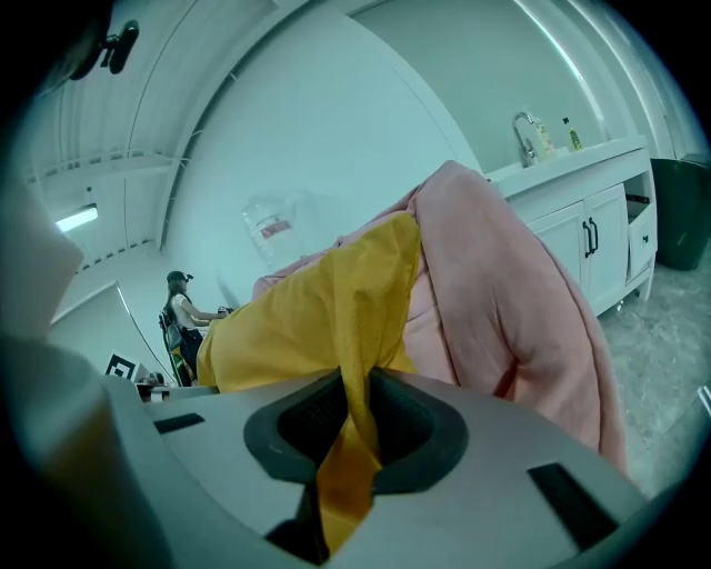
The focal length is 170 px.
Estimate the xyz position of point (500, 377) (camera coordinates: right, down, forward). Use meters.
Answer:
(0.172, 0.110, 0.151)

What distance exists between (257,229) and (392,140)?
0.869 metres

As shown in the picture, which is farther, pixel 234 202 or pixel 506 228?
pixel 234 202

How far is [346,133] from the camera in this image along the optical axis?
0.756m

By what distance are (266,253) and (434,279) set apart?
0.903 meters

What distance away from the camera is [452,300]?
222 mm

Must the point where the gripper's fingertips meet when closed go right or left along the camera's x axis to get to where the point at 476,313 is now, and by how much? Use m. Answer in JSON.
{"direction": "right", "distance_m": 0.154}

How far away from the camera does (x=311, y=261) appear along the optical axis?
1.457 feet

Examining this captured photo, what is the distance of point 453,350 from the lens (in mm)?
215

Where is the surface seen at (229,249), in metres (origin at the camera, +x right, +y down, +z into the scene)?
(-1.311, -0.374, 1.438)

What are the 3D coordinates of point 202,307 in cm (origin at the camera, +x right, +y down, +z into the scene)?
(-258.5, 35.1, 218.1)

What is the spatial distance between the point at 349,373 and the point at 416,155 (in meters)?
1.006

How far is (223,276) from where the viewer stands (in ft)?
5.403

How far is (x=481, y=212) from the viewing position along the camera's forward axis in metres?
0.181

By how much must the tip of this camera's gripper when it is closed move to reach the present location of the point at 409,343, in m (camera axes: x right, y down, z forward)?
(0.098, 0.050, 0.176)

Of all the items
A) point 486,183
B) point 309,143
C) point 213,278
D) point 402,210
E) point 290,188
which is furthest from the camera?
point 213,278

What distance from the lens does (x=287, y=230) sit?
2.864 feet

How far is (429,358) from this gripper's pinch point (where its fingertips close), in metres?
0.205

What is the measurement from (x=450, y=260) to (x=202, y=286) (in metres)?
2.933

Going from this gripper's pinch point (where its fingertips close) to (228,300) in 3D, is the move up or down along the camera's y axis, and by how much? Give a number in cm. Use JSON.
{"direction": "down", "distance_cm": 13.0}

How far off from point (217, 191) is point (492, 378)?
6.946ft

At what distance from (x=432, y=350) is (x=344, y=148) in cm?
106.3

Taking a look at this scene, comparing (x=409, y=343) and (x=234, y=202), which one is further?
(x=234, y=202)

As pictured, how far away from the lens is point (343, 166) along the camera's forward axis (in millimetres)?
843

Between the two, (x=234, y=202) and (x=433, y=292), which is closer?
(x=433, y=292)

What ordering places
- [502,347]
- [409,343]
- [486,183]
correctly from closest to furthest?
[502,347] < [486,183] < [409,343]

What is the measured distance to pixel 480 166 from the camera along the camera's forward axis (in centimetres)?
63.7
